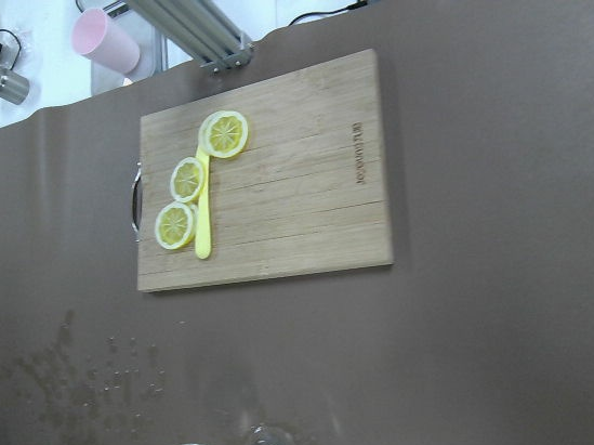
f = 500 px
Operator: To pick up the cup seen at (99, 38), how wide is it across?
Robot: 2.6 inches
